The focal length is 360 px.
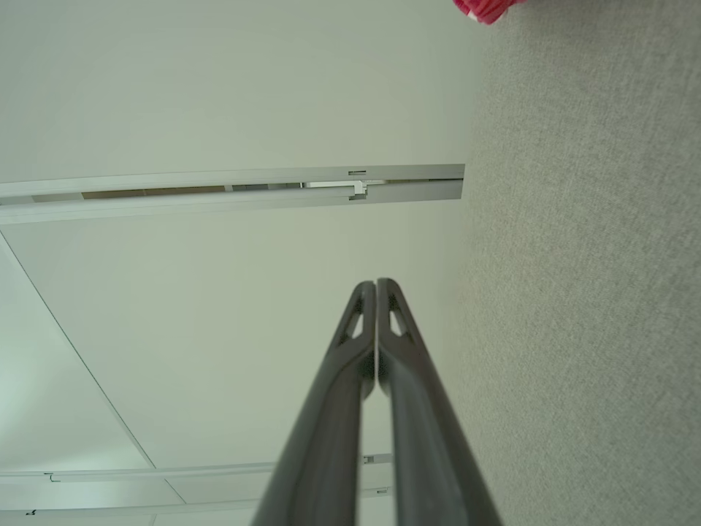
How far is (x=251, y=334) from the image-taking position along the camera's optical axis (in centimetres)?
96.4

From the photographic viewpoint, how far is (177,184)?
740 millimetres

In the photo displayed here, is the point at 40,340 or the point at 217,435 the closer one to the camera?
the point at 40,340

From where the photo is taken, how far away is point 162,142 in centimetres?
69.7

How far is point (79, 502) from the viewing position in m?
1.401

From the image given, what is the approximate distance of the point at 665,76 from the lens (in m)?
0.134

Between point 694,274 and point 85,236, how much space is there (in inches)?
38.59

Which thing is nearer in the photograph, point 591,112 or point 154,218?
point 591,112

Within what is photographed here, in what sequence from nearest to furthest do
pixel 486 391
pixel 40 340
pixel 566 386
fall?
pixel 566 386 < pixel 486 391 < pixel 40 340

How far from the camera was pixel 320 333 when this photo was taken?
0.960 metres

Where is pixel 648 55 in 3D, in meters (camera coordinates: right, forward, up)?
(0.125, 0.141, 0.088)

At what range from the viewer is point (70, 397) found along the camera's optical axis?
3.525 feet

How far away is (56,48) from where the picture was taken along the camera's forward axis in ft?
1.992

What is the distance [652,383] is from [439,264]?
2.291 feet

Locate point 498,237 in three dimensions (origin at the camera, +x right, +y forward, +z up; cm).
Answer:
(12.6, 30.2, 2.1)

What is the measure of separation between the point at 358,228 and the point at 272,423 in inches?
30.05

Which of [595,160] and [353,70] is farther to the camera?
[353,70]

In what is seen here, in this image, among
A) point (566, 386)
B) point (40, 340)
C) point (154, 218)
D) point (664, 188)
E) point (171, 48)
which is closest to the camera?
point (664, 188)

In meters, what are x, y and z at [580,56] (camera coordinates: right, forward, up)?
(0.124, 0.185, 0.111)

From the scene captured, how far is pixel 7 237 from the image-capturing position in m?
0.801

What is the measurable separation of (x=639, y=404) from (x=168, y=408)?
1.258 m

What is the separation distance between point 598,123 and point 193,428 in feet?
4.411

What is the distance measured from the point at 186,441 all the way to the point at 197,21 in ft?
4.028
